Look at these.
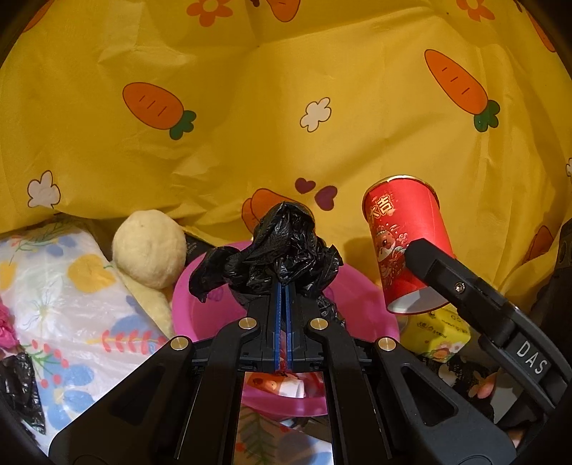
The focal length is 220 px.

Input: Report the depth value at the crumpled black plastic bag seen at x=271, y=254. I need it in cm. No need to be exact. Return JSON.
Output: {"answer_cm": 12}
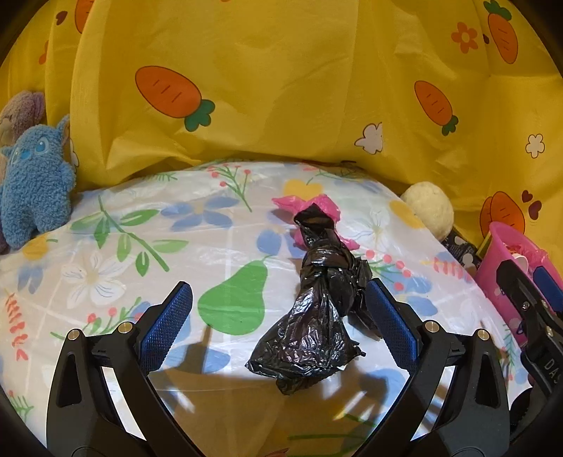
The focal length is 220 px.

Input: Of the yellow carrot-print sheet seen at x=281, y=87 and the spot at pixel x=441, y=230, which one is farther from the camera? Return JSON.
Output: {"answer": "spot at pixel x=441, y=230"}
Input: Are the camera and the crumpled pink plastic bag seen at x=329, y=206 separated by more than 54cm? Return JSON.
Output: {"answer": false}
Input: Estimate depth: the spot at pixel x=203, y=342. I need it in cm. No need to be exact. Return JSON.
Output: {"answer_cm": 14}
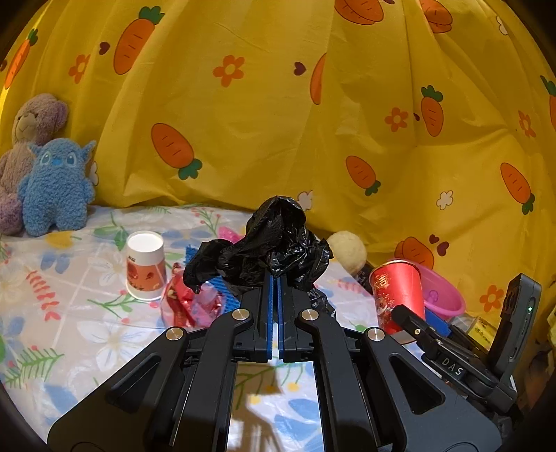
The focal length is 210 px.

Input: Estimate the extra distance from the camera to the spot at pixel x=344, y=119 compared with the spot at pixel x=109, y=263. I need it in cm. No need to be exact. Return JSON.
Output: {"answer_cm": 28}
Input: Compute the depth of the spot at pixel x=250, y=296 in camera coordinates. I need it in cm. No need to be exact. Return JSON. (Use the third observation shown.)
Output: {"answer_cm": 9}
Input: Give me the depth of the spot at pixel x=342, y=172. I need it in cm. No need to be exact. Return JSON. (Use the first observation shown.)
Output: {"answer_cm": 36}
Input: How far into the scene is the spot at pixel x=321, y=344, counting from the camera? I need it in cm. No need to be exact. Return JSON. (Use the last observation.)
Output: {"answer_cm": 6}
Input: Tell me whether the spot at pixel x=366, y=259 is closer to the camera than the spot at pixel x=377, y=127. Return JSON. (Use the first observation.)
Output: {"answer": false}
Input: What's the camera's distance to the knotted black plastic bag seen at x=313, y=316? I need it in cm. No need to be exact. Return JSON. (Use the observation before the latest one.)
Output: {"answer_cm": 12}
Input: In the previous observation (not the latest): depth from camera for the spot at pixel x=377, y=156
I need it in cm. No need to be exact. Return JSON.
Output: {"answer_cm": 35}
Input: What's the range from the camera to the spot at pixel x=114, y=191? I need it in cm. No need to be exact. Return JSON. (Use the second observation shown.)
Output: {"answer_cm": 28}
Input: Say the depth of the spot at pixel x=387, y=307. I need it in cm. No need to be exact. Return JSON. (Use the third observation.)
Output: {"answer_cm": 19}
